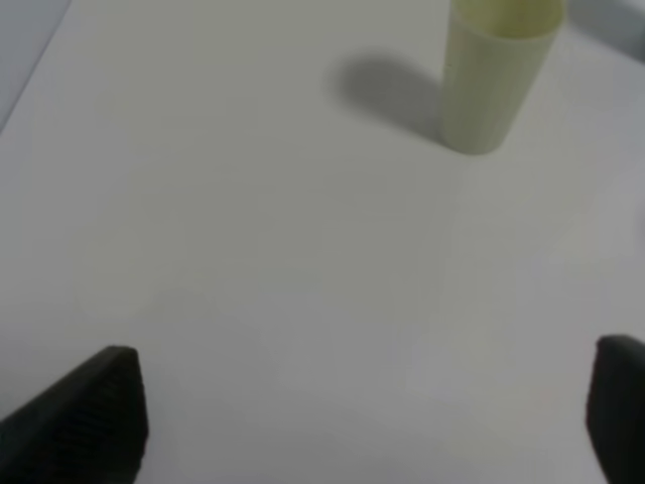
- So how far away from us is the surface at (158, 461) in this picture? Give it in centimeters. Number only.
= 28.2
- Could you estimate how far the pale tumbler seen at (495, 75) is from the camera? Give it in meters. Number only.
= 0.323
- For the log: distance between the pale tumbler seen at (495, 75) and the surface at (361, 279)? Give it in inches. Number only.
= 5.2
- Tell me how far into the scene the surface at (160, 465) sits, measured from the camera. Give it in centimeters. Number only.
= 28.1
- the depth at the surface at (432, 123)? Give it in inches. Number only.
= 16.5
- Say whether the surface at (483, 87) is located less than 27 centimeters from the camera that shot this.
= No
